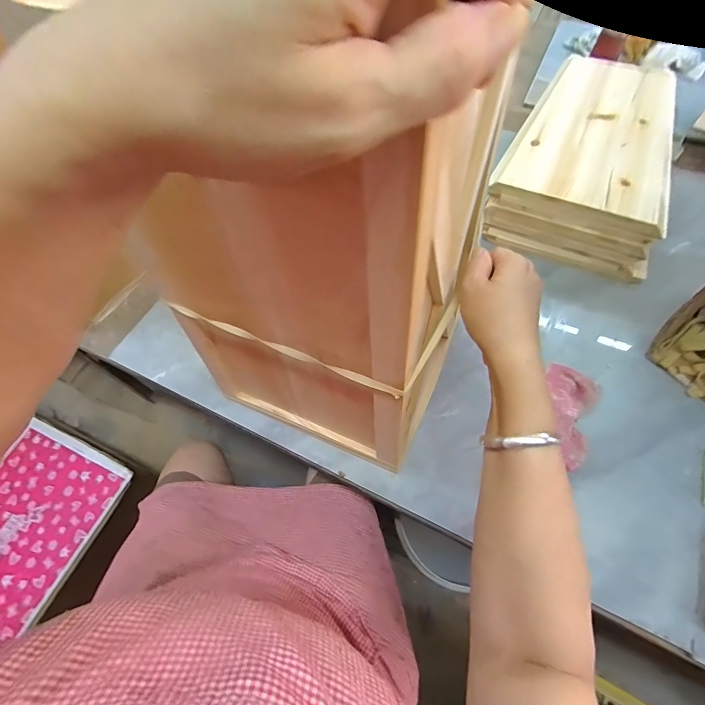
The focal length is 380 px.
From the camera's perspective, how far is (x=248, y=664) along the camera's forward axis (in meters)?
0.19

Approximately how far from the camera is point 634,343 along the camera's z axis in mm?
543

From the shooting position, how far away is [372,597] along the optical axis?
49.6cm

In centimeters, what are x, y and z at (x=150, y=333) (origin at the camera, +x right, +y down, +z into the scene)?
(-31.2, -3.0, 58.1)

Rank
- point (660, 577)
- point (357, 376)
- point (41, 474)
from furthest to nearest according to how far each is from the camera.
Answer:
point (41, 474) > point (660, 577) > point (357, 376)

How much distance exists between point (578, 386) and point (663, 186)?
326 mm

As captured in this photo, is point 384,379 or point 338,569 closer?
point 384,379

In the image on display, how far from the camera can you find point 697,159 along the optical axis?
75.6cm

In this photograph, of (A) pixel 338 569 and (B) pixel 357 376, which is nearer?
(B) pixel 357 376

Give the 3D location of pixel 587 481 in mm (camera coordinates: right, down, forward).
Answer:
(283, 156, 453)

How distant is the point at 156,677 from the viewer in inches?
7.06

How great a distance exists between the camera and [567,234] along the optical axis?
573 millimetres

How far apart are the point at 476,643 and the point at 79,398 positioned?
135.5 centimetres

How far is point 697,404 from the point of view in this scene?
0.49 m

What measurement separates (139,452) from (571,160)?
136.2cm

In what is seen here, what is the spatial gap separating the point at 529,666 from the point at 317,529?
14.50 inches

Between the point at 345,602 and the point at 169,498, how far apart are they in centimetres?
32.0

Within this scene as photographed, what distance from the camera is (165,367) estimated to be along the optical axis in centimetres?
55.8

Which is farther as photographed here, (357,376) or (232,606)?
(357,376)

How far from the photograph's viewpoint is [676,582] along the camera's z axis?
40.3 centimetres

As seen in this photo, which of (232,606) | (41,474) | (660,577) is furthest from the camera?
(41,474)

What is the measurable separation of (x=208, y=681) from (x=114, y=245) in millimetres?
202

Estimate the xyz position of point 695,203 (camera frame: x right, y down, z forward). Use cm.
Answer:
(59.9, -26.0, 65.6)
